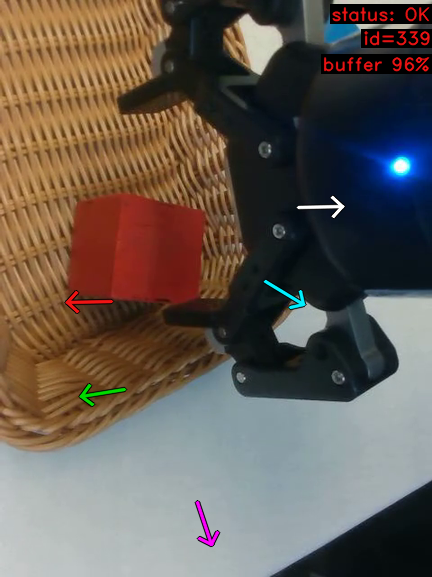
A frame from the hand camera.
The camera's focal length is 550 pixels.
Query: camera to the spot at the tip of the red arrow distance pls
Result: About 29.4cm
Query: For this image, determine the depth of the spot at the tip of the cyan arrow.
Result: About 42.5cm
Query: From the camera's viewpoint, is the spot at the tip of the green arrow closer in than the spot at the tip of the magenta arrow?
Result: Yes
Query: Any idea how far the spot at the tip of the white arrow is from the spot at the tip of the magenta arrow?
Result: About 32.4cm
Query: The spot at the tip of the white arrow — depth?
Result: About 11.4cm
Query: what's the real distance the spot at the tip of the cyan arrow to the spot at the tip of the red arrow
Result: About 19.6cm
